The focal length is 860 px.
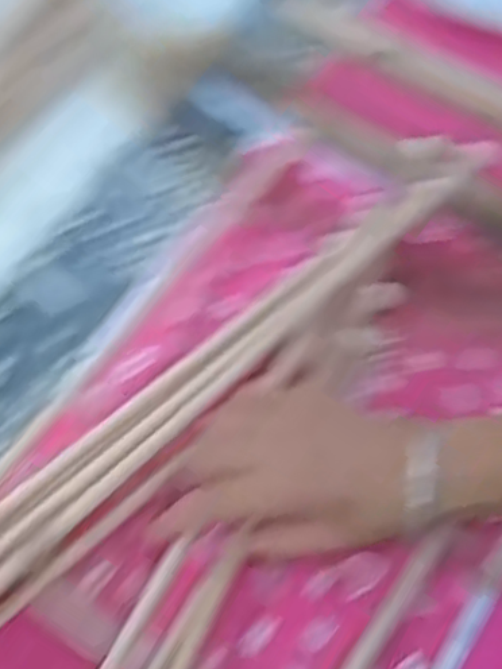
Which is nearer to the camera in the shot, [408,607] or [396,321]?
[408,607]

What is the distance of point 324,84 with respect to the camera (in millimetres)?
664

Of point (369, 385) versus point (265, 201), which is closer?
point (369, 385)

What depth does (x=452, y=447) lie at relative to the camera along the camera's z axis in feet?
1.509

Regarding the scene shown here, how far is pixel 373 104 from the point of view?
2.164 ft

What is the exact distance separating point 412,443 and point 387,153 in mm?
241

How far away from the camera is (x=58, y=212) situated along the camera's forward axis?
627mm

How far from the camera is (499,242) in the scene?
0.582 m

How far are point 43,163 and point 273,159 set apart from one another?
0.555 ft

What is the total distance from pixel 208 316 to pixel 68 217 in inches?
5.11

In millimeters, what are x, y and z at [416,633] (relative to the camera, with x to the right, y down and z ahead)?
(95, 170, 498)

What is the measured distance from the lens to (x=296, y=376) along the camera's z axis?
0.560 m

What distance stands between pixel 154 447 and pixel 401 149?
272mm

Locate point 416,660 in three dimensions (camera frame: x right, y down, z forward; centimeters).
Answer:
(9.4, 18.4, 49.4)

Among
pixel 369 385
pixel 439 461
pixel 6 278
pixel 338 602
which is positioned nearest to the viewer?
pixel 439 461

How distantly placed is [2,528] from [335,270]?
10.34 inches

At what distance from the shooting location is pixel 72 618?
0.521 meters

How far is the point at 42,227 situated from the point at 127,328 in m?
0.105

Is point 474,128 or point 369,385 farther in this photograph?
point 474,128

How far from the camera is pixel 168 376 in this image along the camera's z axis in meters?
0.555

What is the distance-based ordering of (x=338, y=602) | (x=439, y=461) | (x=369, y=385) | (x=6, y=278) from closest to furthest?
1. (x=439, y=461)
2. (x=338, y=602)
3. (x=369, y=385)
4. (x=6, y=278)

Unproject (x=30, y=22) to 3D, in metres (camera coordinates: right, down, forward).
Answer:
(-0.179, -0.254, 0.686)

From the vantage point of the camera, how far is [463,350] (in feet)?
1.852
